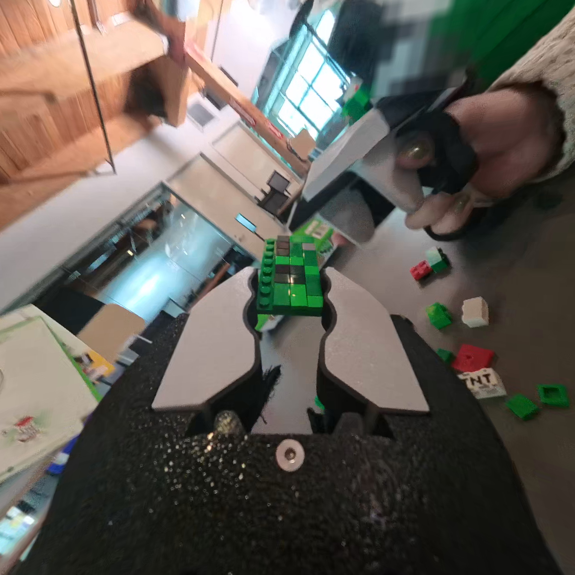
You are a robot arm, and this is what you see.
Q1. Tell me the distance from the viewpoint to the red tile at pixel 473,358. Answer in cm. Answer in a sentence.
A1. The camera is 13.2 cm from the red tile at pixel 473,358.

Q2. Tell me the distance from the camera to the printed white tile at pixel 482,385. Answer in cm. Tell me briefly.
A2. The depth is 11.7 cm.

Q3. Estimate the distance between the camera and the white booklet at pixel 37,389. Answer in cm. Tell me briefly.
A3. The white booklet at pixel 37,389 sits about 30.0 cm away.

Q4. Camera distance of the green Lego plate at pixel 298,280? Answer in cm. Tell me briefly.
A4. About 12.6 cm.

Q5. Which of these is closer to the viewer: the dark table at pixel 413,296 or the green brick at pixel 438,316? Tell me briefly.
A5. The green brick, I think.

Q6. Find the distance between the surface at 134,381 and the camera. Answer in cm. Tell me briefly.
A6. The camera is 6.8 cm from the surface at 134,381.

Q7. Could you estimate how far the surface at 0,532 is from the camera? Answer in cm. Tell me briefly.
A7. I'd estimate 230.2 cm.

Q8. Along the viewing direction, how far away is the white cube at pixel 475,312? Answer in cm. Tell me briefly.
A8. Estimated at 14.2 cm.

